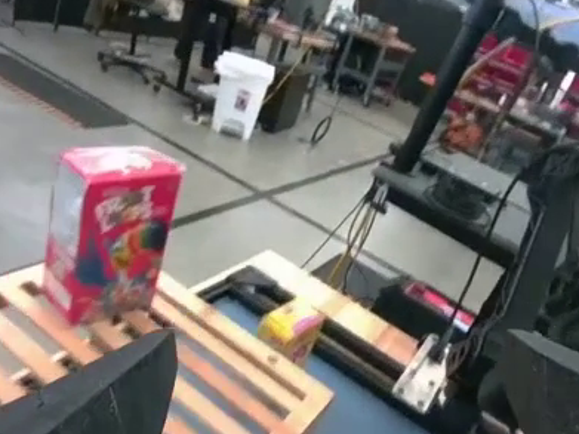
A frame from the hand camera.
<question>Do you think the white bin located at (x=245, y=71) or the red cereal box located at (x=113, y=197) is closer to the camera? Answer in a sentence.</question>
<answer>Of the red cereal box located at (x=113, y=197) and the white bin located at (x=245, y=71), the one nearer the lens is the red cereal box.</answer>
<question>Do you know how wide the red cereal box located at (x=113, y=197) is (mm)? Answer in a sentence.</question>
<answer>The breadth of the red cereal box located at (x=113, y=197) is about 80mm.</answer>
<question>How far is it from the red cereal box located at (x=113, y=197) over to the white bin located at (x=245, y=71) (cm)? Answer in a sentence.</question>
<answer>Between the red cereal box located at (x=113, y=197) and the white bin located at (x=245, y=71), the distance is 378.8cm.</answer>
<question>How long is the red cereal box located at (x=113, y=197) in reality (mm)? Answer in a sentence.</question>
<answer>Measured end to end, the red cereal box located at (x=113, y=197) is approximately 129mm.</answer>
